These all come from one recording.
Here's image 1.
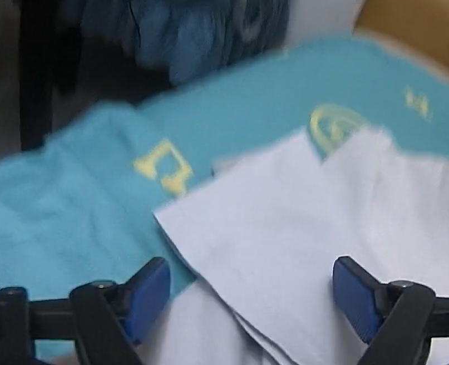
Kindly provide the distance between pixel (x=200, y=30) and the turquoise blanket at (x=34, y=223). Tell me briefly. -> Roughly 621 millimeters in a straight line.
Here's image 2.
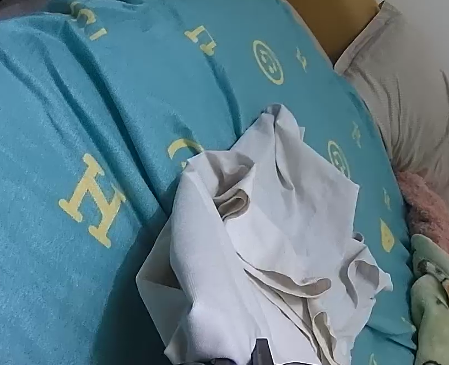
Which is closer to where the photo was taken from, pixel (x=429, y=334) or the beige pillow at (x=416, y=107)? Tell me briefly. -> Closer: pixel (x=429, y=334)
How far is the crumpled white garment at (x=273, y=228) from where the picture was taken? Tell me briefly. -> It's about 345 millimeters away.
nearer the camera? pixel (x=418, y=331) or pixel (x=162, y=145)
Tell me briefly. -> Going with pixel (x=162, y=145).
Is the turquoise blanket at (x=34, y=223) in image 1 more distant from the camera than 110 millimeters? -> Yes.
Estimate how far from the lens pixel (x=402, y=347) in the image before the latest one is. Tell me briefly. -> 66 millimeters, roughly.
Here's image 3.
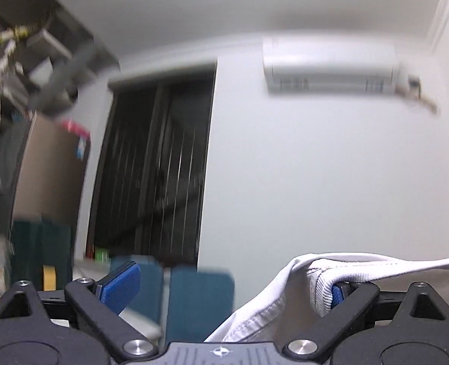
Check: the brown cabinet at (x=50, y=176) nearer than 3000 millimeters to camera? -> Yes.
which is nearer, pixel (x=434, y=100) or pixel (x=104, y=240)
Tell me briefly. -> Pixel (x=434, y=100), by the look of it.
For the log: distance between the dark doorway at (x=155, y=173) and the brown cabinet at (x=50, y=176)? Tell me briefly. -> Around 739 millimeters, point to point.
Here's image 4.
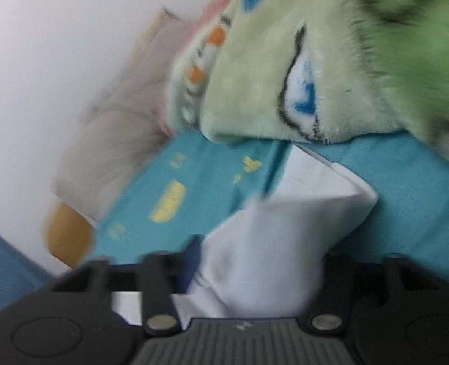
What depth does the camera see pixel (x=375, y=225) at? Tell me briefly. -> Depth: 119 millimeters.
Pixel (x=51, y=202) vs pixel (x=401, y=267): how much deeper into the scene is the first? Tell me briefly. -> Around 883 millimeters, I think.
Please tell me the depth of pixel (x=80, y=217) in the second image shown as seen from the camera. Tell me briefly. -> 234 millimeters or so.
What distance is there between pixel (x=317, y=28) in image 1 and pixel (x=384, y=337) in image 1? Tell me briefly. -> Best guess: 1058 millimeters.
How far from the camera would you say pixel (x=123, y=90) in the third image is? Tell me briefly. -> 2164 millimeters.
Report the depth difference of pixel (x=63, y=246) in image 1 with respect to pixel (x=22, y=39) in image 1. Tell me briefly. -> Depth difference is -400 millimeters.
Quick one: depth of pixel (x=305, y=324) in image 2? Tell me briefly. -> I'd say 320 millimeters.
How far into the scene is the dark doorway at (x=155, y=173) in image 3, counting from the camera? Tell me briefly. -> 1869 millimeters.
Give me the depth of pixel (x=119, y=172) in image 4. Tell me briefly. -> Roughly 727 millimeters from the viewpoint.
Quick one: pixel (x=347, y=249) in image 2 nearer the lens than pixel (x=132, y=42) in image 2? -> No.
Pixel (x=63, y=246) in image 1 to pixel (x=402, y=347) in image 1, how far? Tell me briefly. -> Somewhere around 172 millimeters.
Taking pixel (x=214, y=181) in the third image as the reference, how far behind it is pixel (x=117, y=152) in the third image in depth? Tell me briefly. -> 393 millimeters behind.
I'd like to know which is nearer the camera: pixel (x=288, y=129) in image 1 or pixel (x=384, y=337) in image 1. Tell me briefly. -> Pixel (x=384, y=337) in image 1 is nearer.
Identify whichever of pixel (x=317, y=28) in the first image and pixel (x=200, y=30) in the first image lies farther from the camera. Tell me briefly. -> Pixel (x=317, y=28) in the first image, by depth.
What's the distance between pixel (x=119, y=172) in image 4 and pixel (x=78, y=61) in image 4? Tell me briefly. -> They're about 480 millimeters apart.
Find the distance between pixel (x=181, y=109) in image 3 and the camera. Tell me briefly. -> 1931 millimeters or so.
